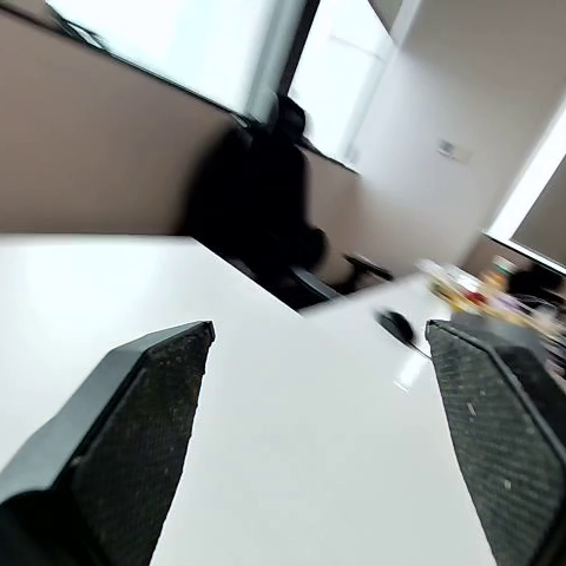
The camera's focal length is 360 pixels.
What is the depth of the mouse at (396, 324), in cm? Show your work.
Physical span ≈ 8.3 cm
Opposite edges: (381, 311), (414, 340)
Span in pixels = √((414 - 381)² + (340 - 311)²) = 44 px
Distance from the camera = focal length · physical span / span in pixels = 360 · 8.3 / 44 = 67.9 cm
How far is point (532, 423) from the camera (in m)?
0.057
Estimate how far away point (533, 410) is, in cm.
5.8
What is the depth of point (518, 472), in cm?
6.0
